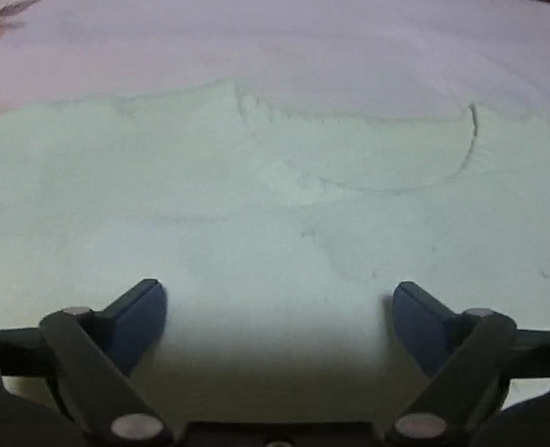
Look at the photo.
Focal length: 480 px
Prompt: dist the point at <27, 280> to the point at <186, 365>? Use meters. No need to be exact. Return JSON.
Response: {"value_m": 0.06}

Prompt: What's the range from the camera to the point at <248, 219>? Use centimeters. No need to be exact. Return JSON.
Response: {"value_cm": 18}

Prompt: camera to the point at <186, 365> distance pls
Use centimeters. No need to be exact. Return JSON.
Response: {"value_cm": 14}

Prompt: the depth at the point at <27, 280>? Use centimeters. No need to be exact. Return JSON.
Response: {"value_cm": 15}

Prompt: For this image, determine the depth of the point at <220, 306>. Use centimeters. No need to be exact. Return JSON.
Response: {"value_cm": 16}

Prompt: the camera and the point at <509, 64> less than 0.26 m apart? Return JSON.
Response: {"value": false}

